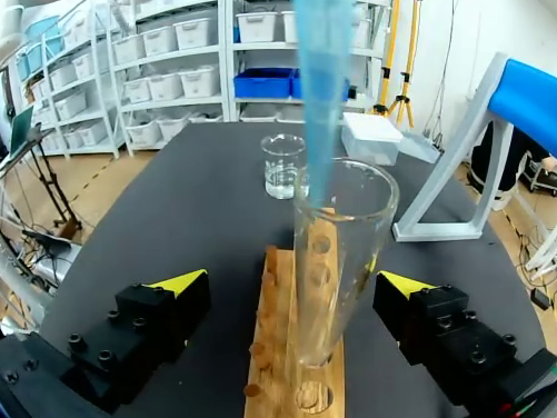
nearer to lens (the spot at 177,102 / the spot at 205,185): spot at 205,185
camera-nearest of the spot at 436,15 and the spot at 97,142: spot at 436,15
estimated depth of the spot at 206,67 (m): 1.63
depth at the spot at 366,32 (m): 1.20
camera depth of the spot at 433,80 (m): 1.71
